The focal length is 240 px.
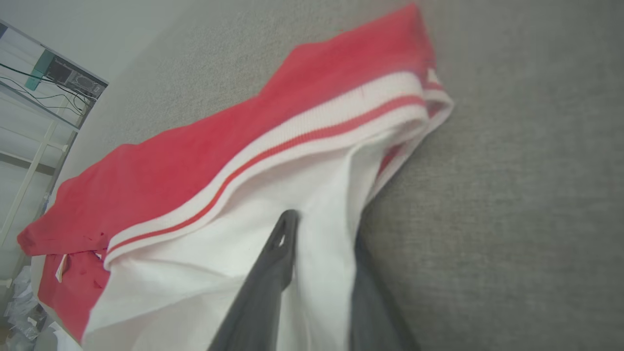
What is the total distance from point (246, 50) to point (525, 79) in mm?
157

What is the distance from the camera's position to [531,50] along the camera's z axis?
69mm

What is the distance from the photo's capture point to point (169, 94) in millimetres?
219

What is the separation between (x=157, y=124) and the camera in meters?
0.208

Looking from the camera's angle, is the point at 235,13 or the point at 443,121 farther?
the point at 235,13

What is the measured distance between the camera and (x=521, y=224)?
59mm

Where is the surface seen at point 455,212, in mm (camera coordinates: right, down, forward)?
(41, 5, 69)

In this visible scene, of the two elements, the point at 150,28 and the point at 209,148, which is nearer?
the point at 209,148

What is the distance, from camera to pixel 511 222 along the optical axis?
6.1 centimetres

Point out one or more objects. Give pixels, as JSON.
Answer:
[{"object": "white sleeve", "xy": [229, 243]}]

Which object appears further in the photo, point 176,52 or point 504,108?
point 176,52

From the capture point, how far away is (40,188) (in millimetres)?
1626

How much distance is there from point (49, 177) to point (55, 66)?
0.999 meters

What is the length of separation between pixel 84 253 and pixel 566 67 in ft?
0.949

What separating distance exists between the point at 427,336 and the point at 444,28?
10.5cm

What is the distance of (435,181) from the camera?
0.074m

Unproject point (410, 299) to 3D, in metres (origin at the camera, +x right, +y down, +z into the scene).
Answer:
(0.029, 0.030, 0.069)

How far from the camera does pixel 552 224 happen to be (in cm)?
5.6
